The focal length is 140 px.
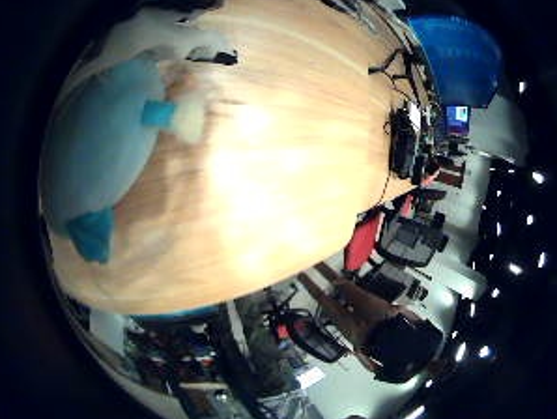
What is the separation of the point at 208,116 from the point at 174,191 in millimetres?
66

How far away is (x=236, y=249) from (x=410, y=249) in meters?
4.255

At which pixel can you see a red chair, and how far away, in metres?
(363, 242), 0.920 metres

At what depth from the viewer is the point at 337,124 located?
14.6cm

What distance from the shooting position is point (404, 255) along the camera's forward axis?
8.700 feet

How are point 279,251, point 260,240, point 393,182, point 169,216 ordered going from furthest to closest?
point 393,182 → point 279,251 → point 260,240 → point 169,216

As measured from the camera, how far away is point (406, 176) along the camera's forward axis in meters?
0.355

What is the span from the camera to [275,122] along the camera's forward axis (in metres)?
0.115

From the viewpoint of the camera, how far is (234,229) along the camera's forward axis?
0.464ft

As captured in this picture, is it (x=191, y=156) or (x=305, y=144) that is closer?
(x=191, y=156)

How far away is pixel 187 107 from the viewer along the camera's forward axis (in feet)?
0.259

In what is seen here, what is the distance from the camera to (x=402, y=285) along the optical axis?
1372 millimetres

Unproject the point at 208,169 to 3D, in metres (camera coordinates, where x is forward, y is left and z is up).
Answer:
(0.107, 0.059, 0.032)

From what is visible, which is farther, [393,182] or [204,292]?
[393,182]

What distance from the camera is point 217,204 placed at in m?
0.124

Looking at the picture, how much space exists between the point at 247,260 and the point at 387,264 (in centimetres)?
472.8

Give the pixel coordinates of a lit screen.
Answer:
(458,116)

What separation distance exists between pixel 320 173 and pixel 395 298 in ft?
7.450

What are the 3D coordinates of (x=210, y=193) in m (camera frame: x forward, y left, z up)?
(0.116, 0.060, 0.012)
